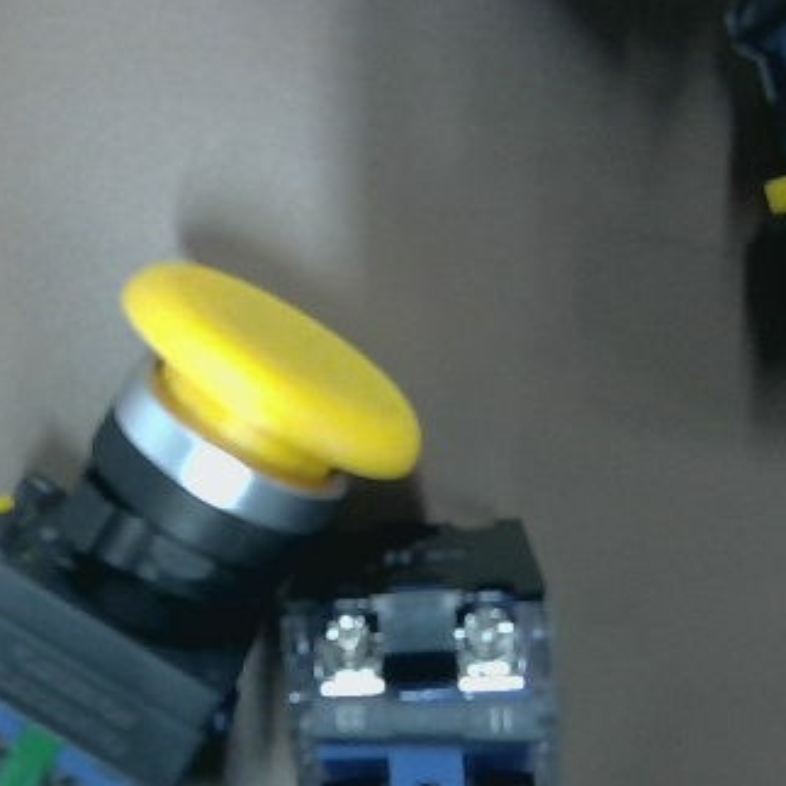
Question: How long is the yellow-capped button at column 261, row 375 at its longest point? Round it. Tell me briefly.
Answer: Maybe 0.04 metres.

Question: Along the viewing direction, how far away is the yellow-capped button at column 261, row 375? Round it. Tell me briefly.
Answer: Roughly 0.12 metres from the viewpoint.

